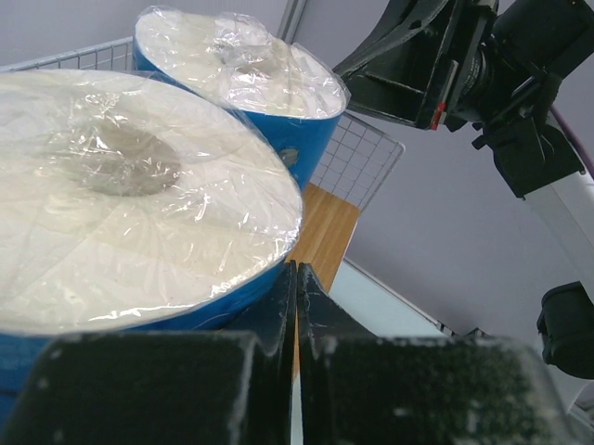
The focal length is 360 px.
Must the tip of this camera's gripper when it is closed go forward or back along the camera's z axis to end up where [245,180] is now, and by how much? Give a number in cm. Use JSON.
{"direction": "back", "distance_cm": 4.0}

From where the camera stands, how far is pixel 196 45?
0.174m

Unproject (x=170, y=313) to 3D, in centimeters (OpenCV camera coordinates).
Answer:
(-2.6, 1.9, 7.4)

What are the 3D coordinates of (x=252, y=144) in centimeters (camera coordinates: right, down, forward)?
(-1.5, -2.6, 12.3)

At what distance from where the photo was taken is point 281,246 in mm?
98

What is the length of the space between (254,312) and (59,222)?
48 mm

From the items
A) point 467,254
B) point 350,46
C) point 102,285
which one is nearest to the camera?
point 102,285

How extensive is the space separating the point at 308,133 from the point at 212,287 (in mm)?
111

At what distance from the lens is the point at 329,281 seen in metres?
0.246

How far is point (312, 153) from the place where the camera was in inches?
7.48

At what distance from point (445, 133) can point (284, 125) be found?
639 mm

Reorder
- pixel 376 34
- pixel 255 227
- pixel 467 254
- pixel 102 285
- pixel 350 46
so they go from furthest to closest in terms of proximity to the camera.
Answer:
1. pixel 467 254
2. pixel 350 46
3. pixel 376 34
4. pixel 255 227
5. pixel 102 285

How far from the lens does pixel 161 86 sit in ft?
0.415

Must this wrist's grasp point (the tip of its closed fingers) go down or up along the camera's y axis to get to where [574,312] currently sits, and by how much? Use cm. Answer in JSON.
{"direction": "down", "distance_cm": 8.7}

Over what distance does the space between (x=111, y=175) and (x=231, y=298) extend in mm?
44

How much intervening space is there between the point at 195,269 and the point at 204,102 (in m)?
0.071

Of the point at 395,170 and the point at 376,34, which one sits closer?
the point at 376,34

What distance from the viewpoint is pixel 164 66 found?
15.6 cm

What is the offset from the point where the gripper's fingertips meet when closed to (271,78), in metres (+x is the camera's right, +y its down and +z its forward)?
(-0.010, -0.087, 0.027)

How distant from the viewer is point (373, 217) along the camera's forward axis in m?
0.874

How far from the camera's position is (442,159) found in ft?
2.433

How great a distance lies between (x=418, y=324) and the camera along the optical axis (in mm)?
838

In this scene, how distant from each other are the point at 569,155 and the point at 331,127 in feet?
0.795

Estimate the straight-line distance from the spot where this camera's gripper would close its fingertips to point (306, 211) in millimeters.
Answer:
134

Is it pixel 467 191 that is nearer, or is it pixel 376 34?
pixel 376 34

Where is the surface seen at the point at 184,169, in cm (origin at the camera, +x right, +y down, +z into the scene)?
(-3.2, -1.5, 10.3)

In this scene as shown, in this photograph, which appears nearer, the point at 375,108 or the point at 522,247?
the point at 375,108
